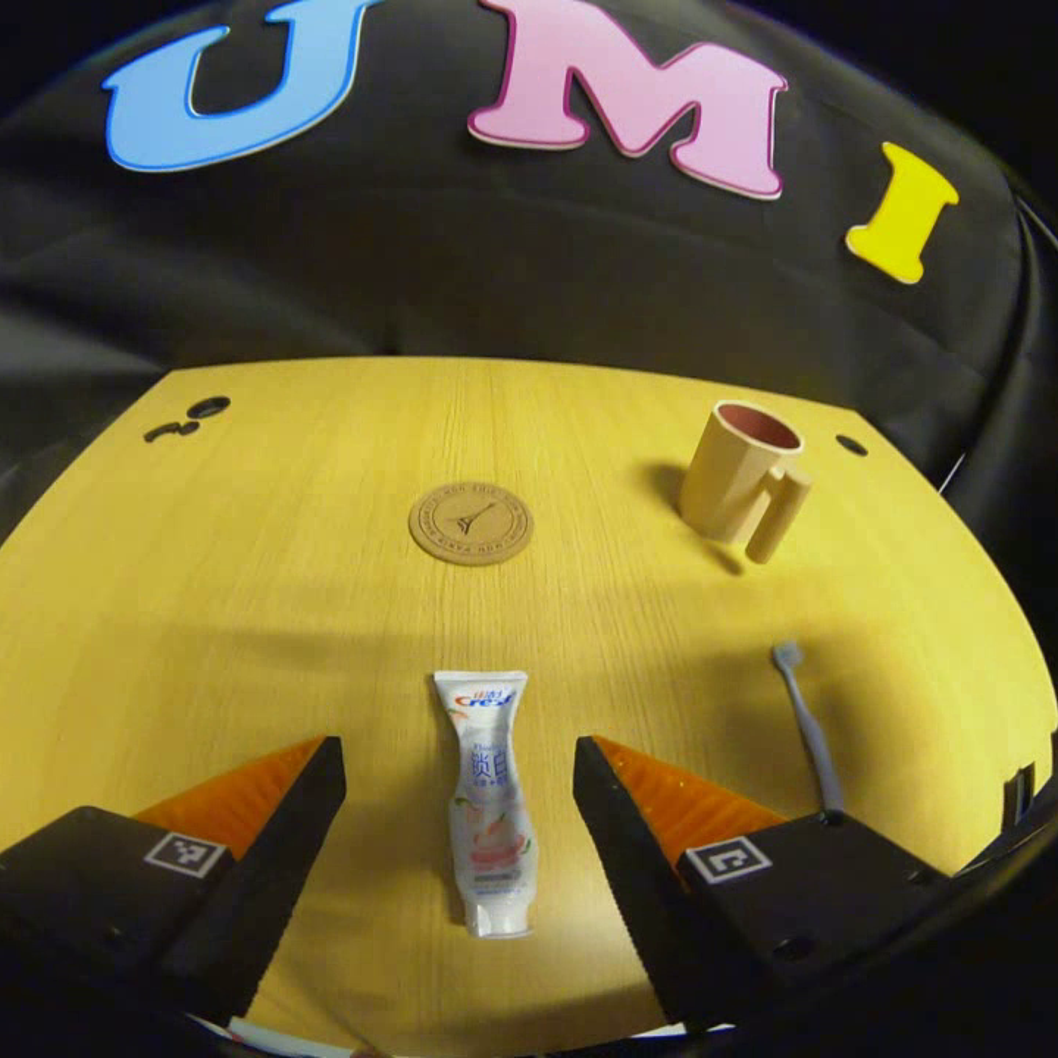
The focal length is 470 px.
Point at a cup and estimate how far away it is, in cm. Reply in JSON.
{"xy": [751, 445], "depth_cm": 26.1}
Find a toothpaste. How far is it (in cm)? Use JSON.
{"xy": [497, 854], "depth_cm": 15.8}
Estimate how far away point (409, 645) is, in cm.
25.3
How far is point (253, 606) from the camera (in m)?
0.26
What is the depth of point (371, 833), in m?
0.17
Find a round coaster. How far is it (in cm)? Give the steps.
Pixel: (470, 519)
Endpoints: (409, 523), (531, 523)
Size in the image = 531 - 409 = 122 px
True size ≈ 8.7 cm
Depth = focal length · true size / size in the image = 470 · 8.7 / 122 = 33.5 cm
